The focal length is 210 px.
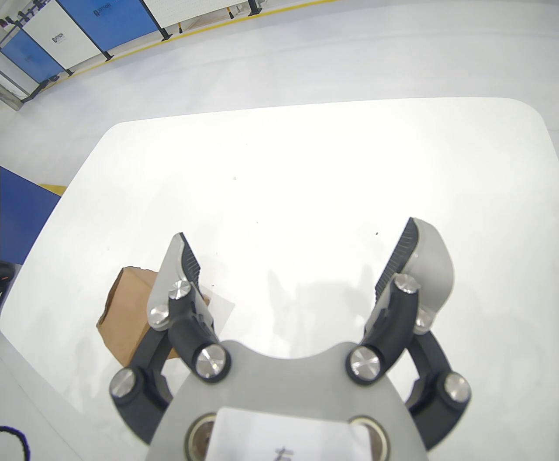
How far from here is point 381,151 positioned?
0.314 m

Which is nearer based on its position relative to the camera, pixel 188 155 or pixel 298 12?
pixel 188 155

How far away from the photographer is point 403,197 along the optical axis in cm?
27.6

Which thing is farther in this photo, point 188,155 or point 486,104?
point 188,155

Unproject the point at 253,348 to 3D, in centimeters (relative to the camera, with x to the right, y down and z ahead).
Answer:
(-3.7, 15.2, 24.7)

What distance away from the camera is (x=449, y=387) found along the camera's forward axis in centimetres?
6.3

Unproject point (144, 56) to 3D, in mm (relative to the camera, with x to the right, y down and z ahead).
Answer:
(-2002, -2342, 2748)

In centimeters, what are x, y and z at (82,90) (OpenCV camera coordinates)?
(-321.5, -208.2, 296.6)

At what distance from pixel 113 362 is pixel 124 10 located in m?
4.439

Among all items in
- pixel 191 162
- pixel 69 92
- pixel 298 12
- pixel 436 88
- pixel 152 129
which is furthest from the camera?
pixel 69 92

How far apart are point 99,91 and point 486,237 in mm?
4195

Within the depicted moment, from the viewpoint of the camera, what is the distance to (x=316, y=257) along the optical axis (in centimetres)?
27.5

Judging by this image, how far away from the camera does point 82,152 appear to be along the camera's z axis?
2.045 meters

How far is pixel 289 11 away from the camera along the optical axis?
82.57 inches

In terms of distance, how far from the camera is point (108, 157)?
53.1cm

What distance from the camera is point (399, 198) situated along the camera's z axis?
0.909ft

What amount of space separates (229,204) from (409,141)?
0.973 ft

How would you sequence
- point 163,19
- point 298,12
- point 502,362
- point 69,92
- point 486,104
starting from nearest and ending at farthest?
point 502,362
point 486,104
point 298,12
point 163,19
point 69,92

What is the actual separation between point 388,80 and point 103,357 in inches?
70.08

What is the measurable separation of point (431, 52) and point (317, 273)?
184.0cm

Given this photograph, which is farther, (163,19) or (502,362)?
(163,19)

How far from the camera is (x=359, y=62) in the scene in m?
1.453

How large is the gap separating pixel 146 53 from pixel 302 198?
402.2 centimetres
